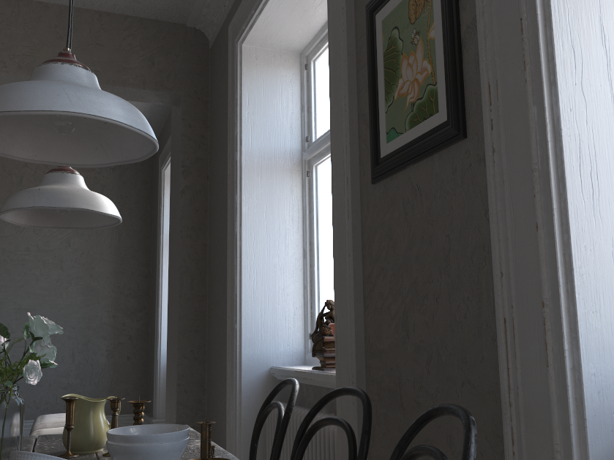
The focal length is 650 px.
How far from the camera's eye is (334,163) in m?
2.33

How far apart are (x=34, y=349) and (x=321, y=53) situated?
2.50m

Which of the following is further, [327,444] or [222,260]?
[222,260]

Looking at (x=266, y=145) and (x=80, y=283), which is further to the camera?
(x=80, y=283)

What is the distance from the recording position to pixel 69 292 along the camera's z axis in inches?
275

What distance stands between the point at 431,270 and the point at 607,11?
751 millimetres

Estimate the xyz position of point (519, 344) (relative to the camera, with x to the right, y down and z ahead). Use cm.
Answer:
(44, 24, 134)

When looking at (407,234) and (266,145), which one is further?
(266,145)

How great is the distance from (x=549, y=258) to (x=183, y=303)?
11.1ft

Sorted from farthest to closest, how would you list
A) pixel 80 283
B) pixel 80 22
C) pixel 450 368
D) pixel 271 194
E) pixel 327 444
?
1. pixel 80 283
2. pixel 80 22
3. pixel 271 194
4. pixel 327 444
5. pixel 450 368

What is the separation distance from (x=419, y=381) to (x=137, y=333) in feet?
19.2

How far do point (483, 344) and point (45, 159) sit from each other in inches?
42.9

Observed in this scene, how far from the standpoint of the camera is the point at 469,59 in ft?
5.27

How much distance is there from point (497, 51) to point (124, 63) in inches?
140

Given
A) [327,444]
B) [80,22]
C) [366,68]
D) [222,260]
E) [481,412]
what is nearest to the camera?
[481,412]

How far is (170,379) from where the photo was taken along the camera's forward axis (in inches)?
178

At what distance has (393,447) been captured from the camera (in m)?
1.89

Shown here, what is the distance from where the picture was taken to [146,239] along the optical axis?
290 inches

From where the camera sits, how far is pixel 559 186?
4.21ft

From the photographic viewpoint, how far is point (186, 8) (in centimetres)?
446

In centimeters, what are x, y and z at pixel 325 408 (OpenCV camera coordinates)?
(8, 81, 296)

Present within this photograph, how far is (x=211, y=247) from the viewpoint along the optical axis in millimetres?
4400

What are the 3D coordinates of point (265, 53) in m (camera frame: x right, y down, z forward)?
(-0.25, -1.05, 3.86)
